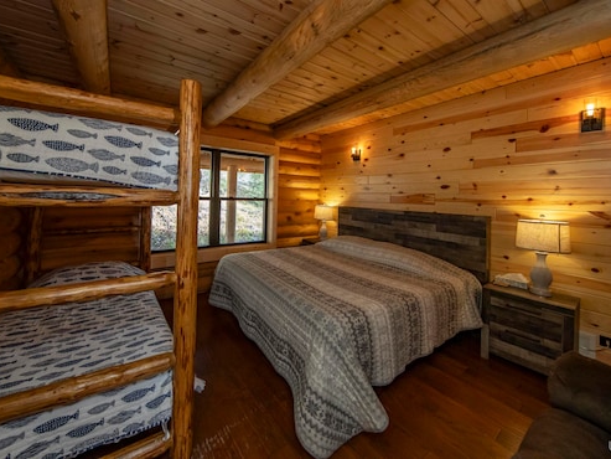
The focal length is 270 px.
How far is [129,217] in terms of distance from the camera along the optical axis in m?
3.01

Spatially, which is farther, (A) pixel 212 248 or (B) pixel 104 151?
(A) pixel 212 248

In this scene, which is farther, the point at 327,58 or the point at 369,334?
the point at 327,58

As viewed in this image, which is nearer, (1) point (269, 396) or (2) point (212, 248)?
(1) point (269, 396)

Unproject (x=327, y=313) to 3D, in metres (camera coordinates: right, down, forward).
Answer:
(0.12, 0.51, 1.65)

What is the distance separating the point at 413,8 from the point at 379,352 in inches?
83.4

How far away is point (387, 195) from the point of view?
3.69m

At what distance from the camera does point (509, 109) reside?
2.66 meters

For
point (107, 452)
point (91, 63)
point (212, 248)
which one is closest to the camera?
point (107, 452)

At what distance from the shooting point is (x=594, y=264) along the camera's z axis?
2.27 metres

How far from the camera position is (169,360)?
1.04 metres

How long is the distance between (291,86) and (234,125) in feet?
4.26

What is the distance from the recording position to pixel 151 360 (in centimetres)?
102

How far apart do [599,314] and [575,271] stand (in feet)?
1.10

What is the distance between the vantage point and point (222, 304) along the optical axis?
9.91 ft

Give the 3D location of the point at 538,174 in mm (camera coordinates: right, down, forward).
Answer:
(1990, -475, 2511)

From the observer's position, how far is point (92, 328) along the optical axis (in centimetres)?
146

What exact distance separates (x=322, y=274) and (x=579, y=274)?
79.2 inches

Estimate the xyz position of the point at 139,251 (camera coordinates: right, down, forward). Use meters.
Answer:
(-1.91, 0.25, 2.90)

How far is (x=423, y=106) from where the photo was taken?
10.7ft

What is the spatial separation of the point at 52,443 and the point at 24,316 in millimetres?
1080

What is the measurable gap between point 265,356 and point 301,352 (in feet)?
2.21

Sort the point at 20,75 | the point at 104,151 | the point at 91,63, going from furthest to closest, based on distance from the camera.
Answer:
the point at 20,75 → the point at 91,63 → the point at 104,151
